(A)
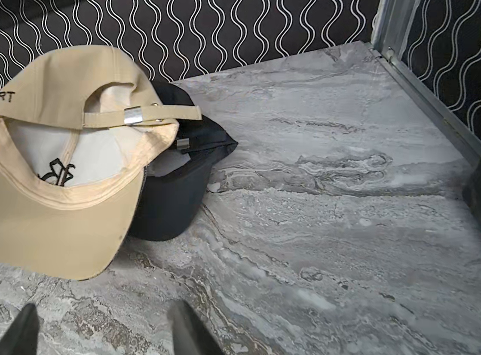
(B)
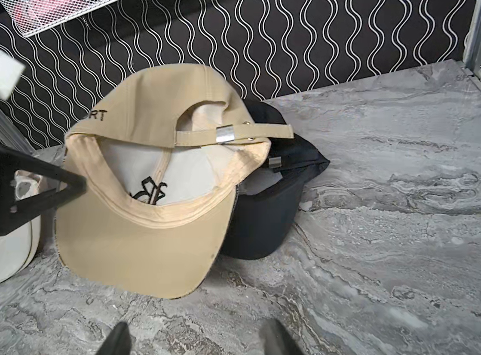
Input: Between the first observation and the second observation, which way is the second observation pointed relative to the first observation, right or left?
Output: Left
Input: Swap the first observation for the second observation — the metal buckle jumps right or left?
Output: Right
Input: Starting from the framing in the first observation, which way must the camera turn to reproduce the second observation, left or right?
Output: Left
